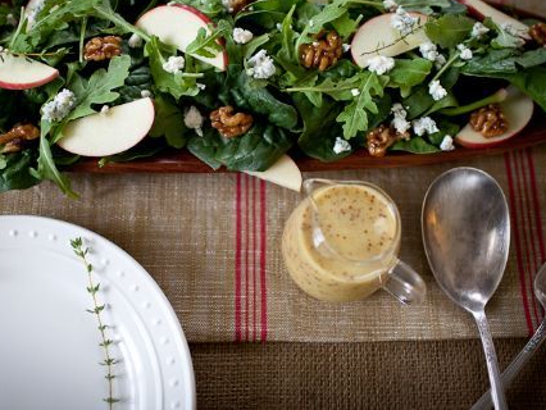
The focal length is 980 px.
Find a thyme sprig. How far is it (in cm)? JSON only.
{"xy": [99, 319], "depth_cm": 65.3}
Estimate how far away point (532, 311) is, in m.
0.686
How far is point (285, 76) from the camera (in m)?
0.665
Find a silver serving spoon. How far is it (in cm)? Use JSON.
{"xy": [468, 249], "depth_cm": 68.4}
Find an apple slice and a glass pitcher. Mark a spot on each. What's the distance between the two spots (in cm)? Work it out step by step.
Apple slice: at (109, 130), depth ~ 65.6 cm
Glass pitcher: at (347, 244), depth ~ 64.5 cm
Offset across the image ~ 17.6 cm
Depth offset = 65.6 - 64.5 = 1.1 cm
Straight-line distance = sqrt(offset across the image**2 + depth offset**2) = sqrt(17.6**2 + 1.1**2) = 17.6 cm
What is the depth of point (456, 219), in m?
0.689
